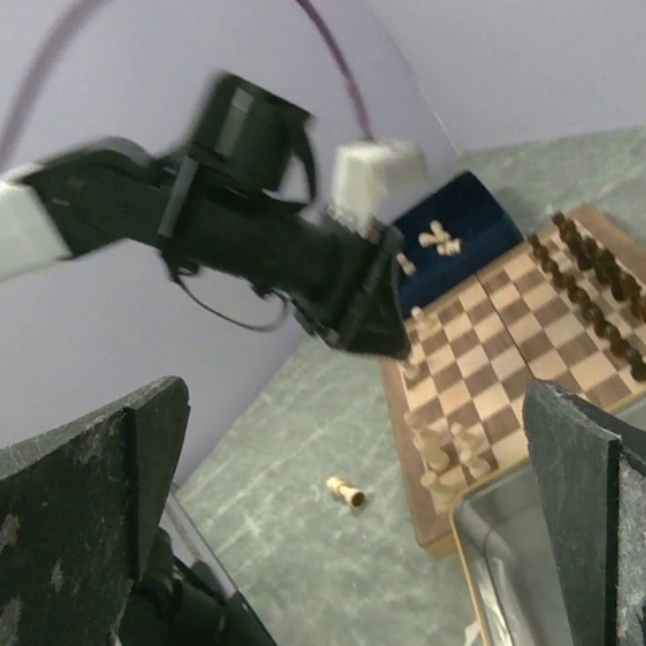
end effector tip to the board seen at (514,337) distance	43.0 centimeters.
